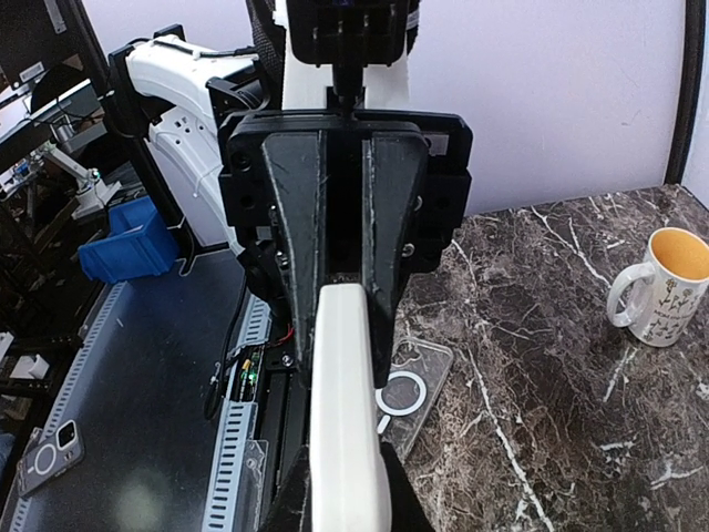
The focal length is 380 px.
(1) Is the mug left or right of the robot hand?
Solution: Right.
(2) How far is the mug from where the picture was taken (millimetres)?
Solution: 286 millimeters.
